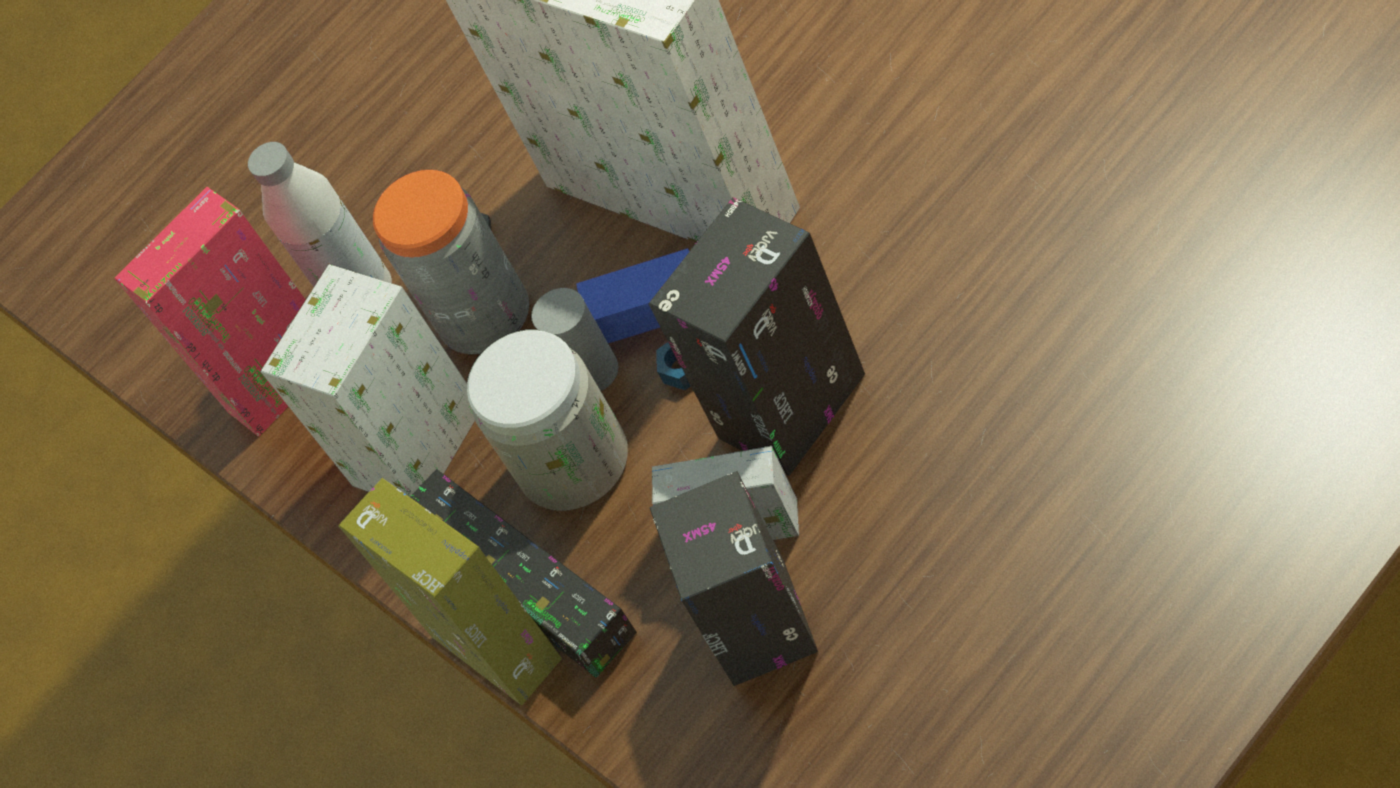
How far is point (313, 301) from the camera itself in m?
1.569

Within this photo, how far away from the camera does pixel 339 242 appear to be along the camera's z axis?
1.696m

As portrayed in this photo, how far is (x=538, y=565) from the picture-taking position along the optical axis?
5.108ft

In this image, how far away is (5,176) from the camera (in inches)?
127.25

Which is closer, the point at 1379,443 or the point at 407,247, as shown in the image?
the point at 1379,443

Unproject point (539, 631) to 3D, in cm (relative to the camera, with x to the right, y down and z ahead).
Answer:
(-10.7, 15.8, 152.1)

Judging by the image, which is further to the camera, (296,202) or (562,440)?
(296,202)

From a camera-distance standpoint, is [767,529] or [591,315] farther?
[591,315]

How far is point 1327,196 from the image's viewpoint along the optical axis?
158.8 centimetres

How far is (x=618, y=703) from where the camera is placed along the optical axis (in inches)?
60.21

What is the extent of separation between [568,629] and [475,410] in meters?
0.160

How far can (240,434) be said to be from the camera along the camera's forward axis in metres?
1.736

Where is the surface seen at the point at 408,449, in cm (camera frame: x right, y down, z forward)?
(-20.6, 3.9, 161.7)

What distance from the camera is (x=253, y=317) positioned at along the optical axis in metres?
1.662

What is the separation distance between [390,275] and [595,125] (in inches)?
9.39

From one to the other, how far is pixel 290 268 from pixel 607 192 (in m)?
0.273

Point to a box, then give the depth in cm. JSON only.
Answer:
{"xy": [451, 590], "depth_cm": 142.3}

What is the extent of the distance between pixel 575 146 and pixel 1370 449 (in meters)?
0.607
